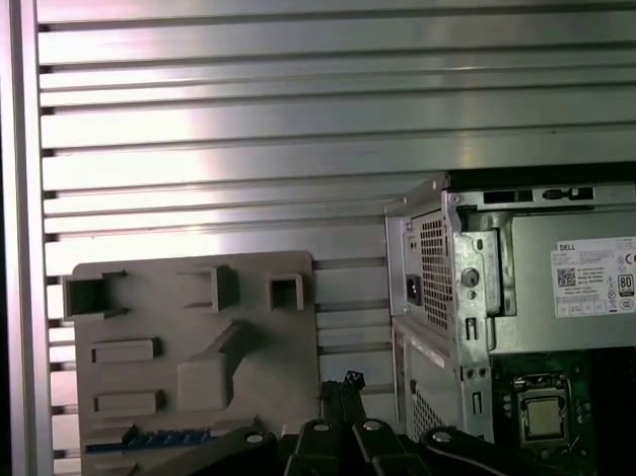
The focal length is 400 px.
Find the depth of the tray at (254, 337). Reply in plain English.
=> Depth: 36.5 centimeters.
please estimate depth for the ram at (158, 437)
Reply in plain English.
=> About 34.6 centimeters.
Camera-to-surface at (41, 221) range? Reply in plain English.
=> 36.9 centimeters or so.
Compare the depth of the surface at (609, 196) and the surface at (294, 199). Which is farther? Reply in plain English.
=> That would be the surface at (294, 199).
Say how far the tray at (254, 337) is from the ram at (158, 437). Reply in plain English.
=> roughly 11.8 centimeters
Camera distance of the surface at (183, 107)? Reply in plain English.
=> About 37.7 centimeters.
